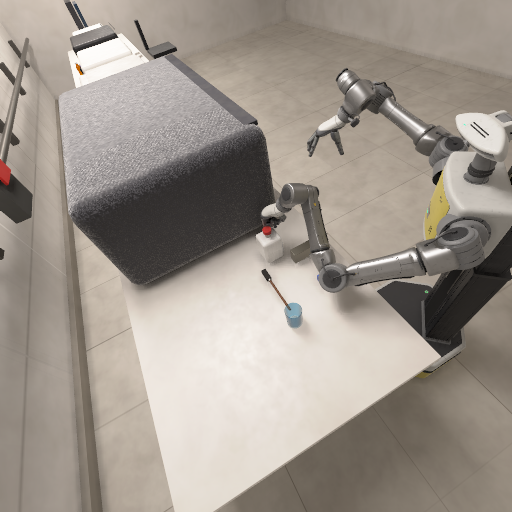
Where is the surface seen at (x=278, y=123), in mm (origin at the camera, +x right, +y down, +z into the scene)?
(306, -1804, 3805)

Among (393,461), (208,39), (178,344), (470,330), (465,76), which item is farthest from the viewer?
(208,39)

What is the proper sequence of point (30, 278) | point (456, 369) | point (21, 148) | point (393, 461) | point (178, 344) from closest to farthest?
point (178, 344) < point (393, 461) < point (456, 369) < point (30, 278) < point (21, 148)

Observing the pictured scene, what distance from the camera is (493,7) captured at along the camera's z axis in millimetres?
3317

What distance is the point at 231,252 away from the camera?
135.2 centimetres

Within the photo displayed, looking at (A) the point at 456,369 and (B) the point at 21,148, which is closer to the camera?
(A) the point at 456,369

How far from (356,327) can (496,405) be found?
1.220 metres

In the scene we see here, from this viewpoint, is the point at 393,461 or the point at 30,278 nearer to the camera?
the point at 393,461

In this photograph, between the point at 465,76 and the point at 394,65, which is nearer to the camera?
the point at 465,76

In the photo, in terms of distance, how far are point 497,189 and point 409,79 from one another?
4.082 metres

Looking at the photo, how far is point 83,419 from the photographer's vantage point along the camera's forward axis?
1.774 m

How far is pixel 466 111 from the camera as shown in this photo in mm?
3237

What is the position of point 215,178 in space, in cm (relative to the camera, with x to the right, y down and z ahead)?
(-15.6, -29.8, 107.5)

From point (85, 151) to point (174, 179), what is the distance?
0.474 m

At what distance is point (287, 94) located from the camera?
14.082 feet

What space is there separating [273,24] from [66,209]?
658.4cm

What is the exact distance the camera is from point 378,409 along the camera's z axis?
162.1 centimetres

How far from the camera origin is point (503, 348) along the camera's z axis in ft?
5.583

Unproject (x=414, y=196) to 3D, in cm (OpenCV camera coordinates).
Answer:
(146.1, -54.9, 257.6)

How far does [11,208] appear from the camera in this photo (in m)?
1.604

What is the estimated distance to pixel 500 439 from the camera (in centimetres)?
145.1

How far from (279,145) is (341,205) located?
1312mm

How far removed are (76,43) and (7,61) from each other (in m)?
1.985
